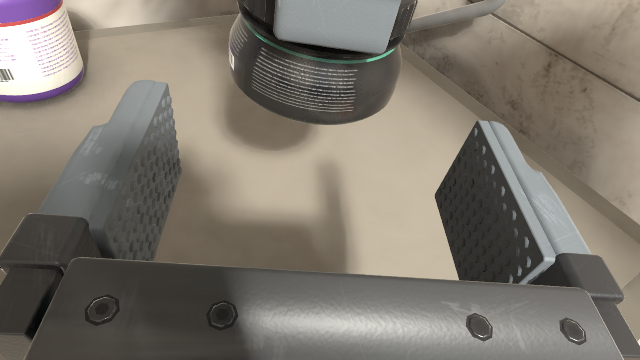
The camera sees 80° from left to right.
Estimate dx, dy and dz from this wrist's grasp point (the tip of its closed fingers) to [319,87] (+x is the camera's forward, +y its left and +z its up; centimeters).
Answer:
(1.9, 0.1, 2.5)

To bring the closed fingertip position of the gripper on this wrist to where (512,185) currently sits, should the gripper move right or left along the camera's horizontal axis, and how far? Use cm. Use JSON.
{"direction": "right", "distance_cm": 5.2}

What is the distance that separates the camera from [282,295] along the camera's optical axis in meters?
0.064

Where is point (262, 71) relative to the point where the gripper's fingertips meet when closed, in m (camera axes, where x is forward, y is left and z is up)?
(0.022, 0.023, 0.032)

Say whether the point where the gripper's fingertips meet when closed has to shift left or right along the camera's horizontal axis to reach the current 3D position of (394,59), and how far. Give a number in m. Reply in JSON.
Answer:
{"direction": "right", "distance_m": 0.032}

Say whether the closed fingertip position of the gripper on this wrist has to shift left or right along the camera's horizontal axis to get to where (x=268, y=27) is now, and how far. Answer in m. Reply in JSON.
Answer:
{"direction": "left", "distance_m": 0.020}

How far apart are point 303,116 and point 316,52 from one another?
0.028 meters

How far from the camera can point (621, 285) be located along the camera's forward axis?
294 millimetres

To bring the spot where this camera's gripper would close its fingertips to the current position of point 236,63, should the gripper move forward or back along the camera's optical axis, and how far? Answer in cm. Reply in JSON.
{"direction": "forward", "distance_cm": 3.2}

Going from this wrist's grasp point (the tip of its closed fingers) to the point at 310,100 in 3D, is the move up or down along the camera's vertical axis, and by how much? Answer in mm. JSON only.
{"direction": "up", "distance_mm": 20}

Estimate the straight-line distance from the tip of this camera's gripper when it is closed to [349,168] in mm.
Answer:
204

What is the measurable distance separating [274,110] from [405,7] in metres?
0.064

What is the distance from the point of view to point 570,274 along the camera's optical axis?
0.277ft

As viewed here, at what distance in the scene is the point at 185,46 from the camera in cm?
42.4

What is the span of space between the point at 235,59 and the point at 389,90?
67 mm

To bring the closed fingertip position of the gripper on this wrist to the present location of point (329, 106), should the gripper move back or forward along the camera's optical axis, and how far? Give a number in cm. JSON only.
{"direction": "forward", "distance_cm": 2.5}

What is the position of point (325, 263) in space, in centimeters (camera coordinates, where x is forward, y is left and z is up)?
(26.5, -0.4, -5.7)

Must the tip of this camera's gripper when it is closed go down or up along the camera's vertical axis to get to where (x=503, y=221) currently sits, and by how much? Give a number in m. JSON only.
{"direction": "down", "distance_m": 0.022}

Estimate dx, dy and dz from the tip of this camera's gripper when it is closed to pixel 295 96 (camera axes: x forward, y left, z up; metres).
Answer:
(0.022, 0.010, 0.022)

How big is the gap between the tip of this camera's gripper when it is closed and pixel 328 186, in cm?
18.5
